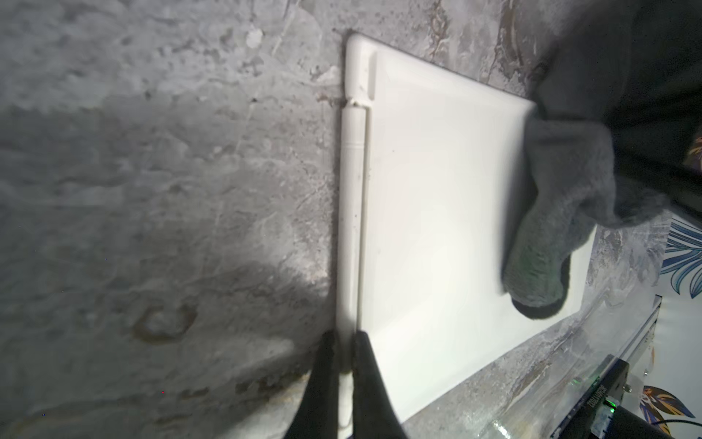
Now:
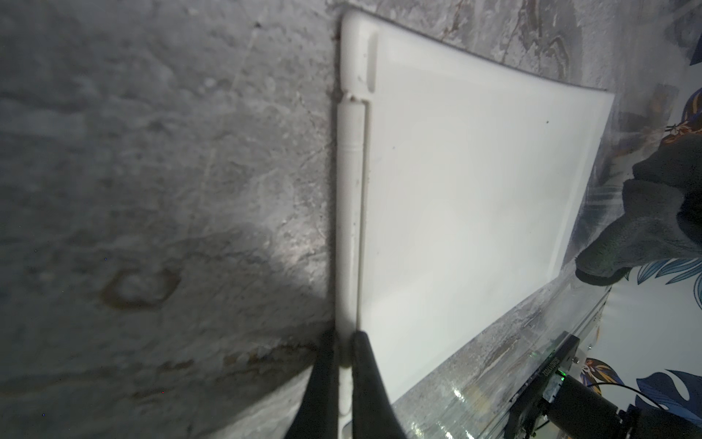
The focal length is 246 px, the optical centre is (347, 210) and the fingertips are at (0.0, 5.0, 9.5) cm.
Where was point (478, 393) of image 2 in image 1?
[509, 425]
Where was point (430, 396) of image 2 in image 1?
[452, 428]
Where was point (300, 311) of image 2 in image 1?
[305, 340]
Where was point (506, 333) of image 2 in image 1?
[533, 358]
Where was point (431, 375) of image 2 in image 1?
[449, 404]
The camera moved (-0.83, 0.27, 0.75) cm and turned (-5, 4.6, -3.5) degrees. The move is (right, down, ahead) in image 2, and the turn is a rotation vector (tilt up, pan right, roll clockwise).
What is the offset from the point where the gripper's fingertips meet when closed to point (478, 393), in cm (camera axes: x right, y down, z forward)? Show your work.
Match in image 1: (509, 425)
Lens distortion: small, but non-square pixels can throw off triangulation
Estimated depth ≈ 21.8 cm
Right of the camera ≈ 11.6 cm
Down from the camera ≈ 15.2 cm
From the fingertips = (right, down, depth) − fingertips = (11.6, 15.2, 21.8) − (0.0, 5.0, 9.5) = (11.6, 10.2, 12.3) cm
Between the fingers? no
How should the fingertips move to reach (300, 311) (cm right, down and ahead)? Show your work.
Match in image 1: (305, 340)
Lens distortion: small
With the camera's turn undone = (305, 340) rotated by (5, -4.6, 3.5) degrees = (279, 312)
Shift in x = 279 − 300 = -21 px
Pixels from centre = 279 − 347 = -68 px
Depth = (focal length × move right − pixels from centre × move ahead) ÷ shift = (246 × (-0.83) − (-68) × 0.75) ÷ (-21) = (-204.18 − (-51)) ÷ (-21) = -153.18 ÷ (-21) = 7.3 cm
Right of the camera ≈ -1.4 cm
Down from the camera ≈ 2.8 cm
From the fingertips = (right, down, depth) − fingertips = (-1.4, 2.8, 7.3) − (0.0, 5.0, 9.5) = (-1.4, -2.2, -2.2) cm
Between the fingers? no
